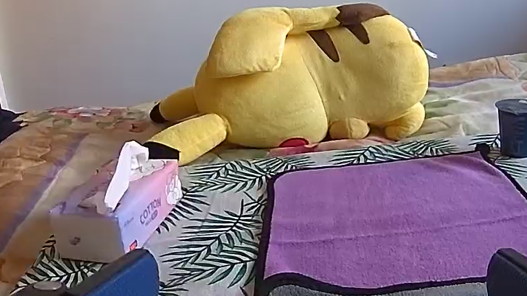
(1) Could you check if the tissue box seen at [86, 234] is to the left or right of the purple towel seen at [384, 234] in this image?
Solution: Left
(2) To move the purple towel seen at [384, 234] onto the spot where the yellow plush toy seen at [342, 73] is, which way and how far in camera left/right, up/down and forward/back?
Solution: 3.0 cm left, then 19.0 cm up, then 31.7 cm forward
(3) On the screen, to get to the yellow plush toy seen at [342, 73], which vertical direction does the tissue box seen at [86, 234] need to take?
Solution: Up
